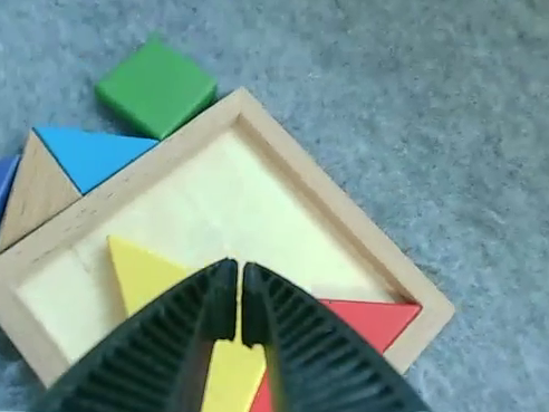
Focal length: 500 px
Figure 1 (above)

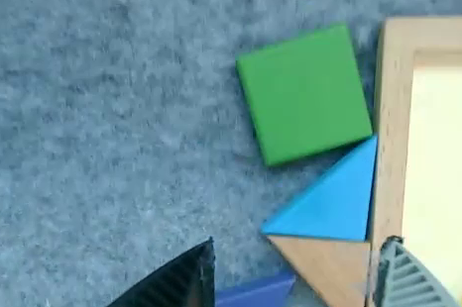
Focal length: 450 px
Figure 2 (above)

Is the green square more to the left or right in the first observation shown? left
